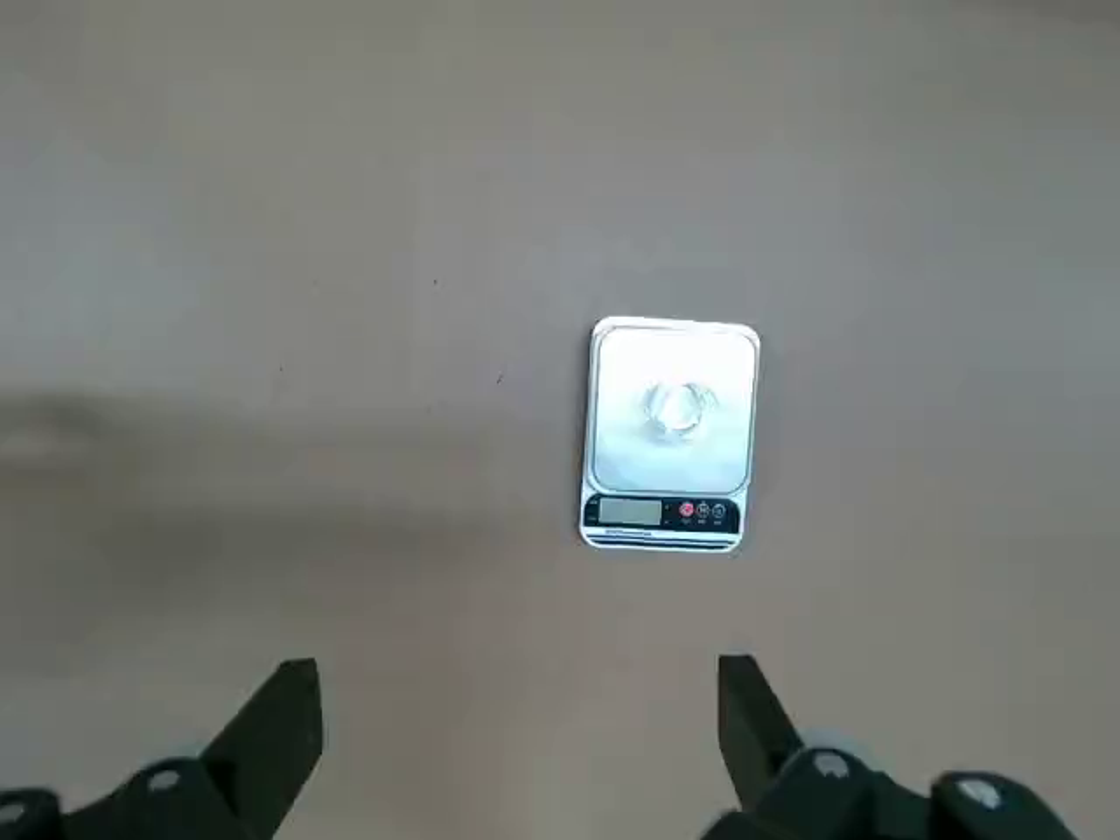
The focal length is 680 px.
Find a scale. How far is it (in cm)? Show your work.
Location: (671, 384)
Edge pixels: (662, 549), (676, 320)
Span in pixels = √((676 − 662)² + (549 − 320)²) = 229 px
Real span ≈ 20.1 cm
Depth = focal length × real span ÷ span in pixels = 680 × 20.1 ÷ 229 = 59.7 cm
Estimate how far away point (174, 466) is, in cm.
59.3
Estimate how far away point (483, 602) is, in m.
0.616
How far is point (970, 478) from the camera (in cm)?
62.4
